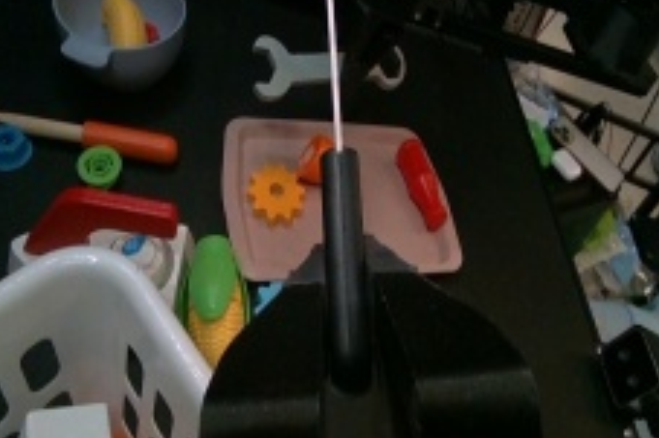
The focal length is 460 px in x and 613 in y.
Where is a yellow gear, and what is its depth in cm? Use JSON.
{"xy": [277, 195], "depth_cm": 40.8}
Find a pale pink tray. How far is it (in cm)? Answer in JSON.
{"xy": [390, 216], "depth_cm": 44.0}
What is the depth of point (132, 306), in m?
0.21
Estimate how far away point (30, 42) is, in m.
0.41
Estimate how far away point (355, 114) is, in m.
0.51
